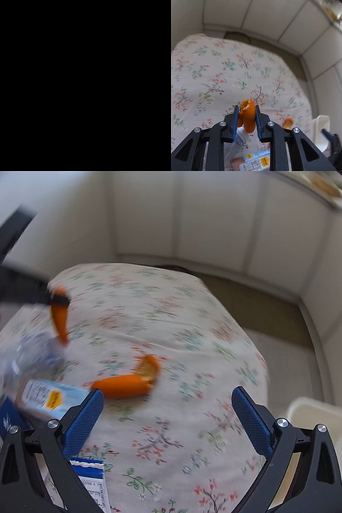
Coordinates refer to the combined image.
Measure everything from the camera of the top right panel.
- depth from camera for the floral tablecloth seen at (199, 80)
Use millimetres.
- Around 170 mm
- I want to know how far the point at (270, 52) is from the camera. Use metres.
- Around 0.794 m
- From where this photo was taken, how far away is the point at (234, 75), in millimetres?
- Around 213 mm
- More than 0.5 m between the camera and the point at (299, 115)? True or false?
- False
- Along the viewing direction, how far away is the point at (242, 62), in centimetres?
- Around 24.2 cm
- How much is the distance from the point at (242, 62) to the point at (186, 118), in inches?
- Around 8.4 in
